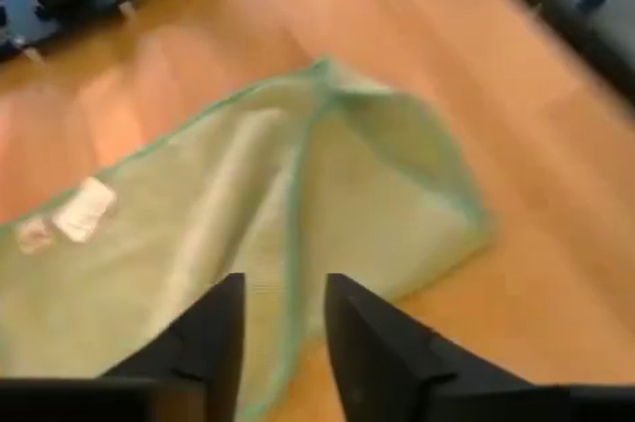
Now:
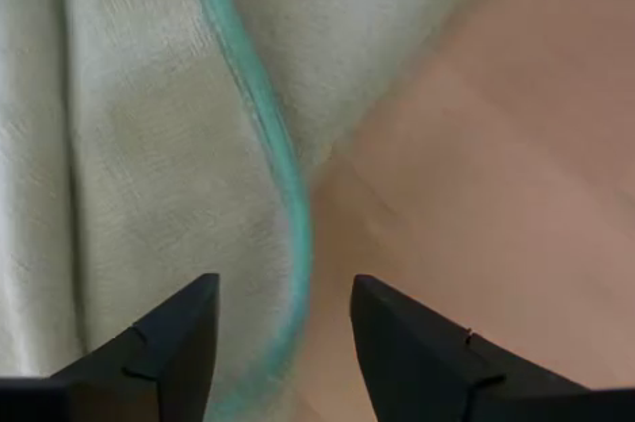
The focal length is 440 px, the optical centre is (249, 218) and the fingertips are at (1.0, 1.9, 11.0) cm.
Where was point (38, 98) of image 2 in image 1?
[208, 265]
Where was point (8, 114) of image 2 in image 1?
[191, 270]
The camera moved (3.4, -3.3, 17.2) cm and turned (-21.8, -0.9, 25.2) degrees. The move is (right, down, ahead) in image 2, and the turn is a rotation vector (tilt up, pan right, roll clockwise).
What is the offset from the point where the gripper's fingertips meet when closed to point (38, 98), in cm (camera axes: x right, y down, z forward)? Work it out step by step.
Same point in image 1: (208, 265)
Lens distortion: small
Without the rotation = (208, 265) rotated by (21.8, 0.9, -25.2) degrees = (201, 112)
Disparity in x = 201 - 38 = 163 px
Pixels from centre = 201 - 249 = -48 px
Depth = (focal length × move right - pixels from centre × move ahead) / disparity = (440 × 3.4 - (-48) × 17.2) / 163 = (1496 - (-825.6)) / 163 = 2321.6 / 163 = 14.2 cm
Right of the camera = (x - centre x) × depth / focal length = (38 - 249) × 14.2 / 440 = -6.8 cm
Down from the camera = (y - centre y) × depth / focal length = (98 - 218) × 14.2 / 440 = -3.9 cm
From the fingertips = (right, down, depth) - fingertips = (-6.8, -3.9, 14.2) - (1.0, 1.9, 11.0) = (-7.8, -5.8, 3.2) cm
Is that point where the fingertips would close? no
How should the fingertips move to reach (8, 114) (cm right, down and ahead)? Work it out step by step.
Same point in image 1: (191, 270)
Lens distortion: small
Without the rotation = (191, 270) rotated by (21.8, 0.9, -25.2) degrees = (188, 124)
Disparity in x = 188 - 8 = 180 px
Pixels from centre = 188 - 249 = -61 px
Depth = (focal length × move right - pixels from centre × move ahead) / disparity = (440 × 3.4 - (-61) × 17.2) / 180 = (1496 - (-1049.2)) / 180 = 2545.2 / 180 = 14.1 cm
Right of the camera = (x - centre x) × depth / focal length = (8 - 249) × 14.1 / 440 = -7.7 cm
Down from the camera = (y - centre y) × depth / focal length = (114 - 218) × 14.1 / 440 = -3.3 cm
From the fingertips = (right, down, depth) - fingertips = (-7.7, -3.3, 14.1) - (1.0, 1.9, 11.0) = (-8.7, -5.2, 3.1) cm
Is that point where the fingertips would close? no
